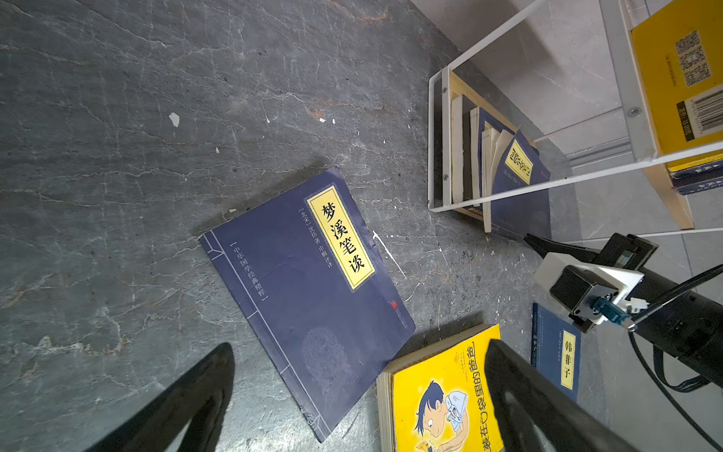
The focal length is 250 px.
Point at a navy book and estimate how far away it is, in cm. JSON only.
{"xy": [295, 255], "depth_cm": 22.2}
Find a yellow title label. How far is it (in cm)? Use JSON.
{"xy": [568, 338], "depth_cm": 49.6}
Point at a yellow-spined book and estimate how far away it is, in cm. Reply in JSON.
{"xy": [433, 393], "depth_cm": 27.8}
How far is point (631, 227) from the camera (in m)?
0.701
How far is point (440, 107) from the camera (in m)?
0.393
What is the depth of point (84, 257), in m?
0.153
